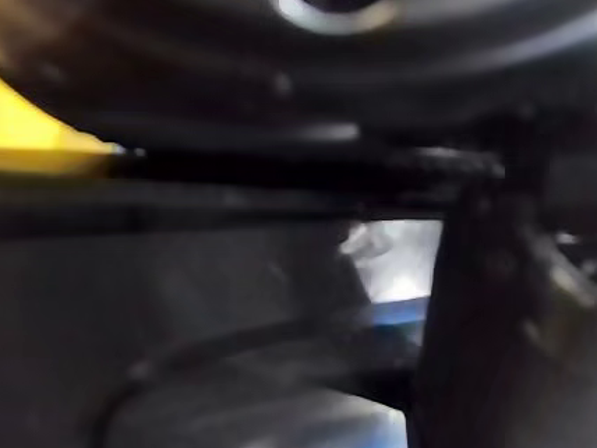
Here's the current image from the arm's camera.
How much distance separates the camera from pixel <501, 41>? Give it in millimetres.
47
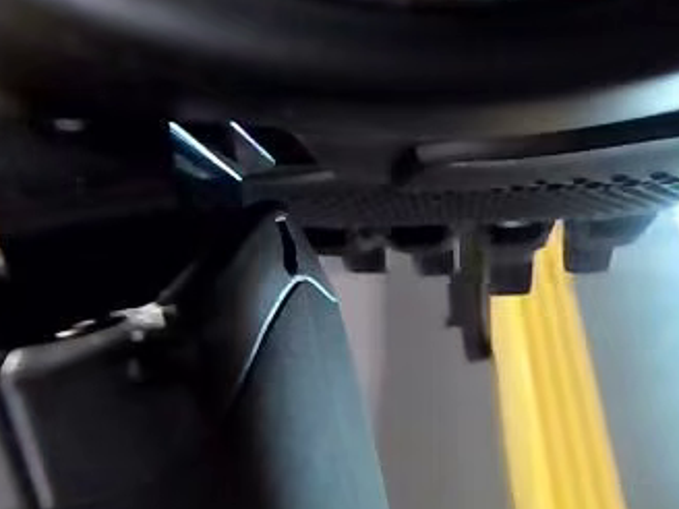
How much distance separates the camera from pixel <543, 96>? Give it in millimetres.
59
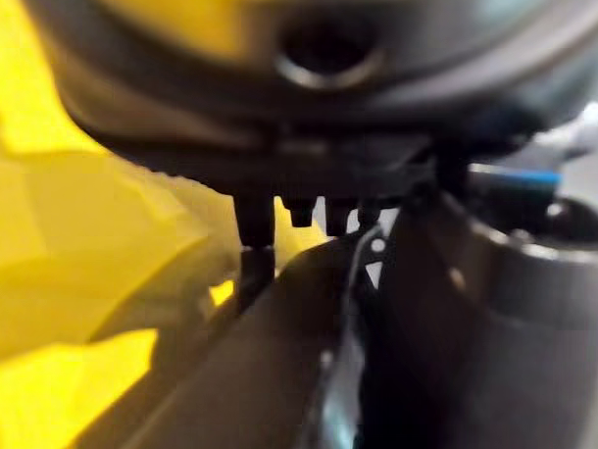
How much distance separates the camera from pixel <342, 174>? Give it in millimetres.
62
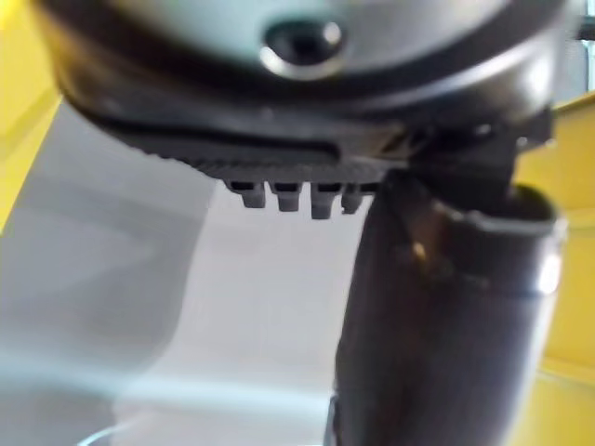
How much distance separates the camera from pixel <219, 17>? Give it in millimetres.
44
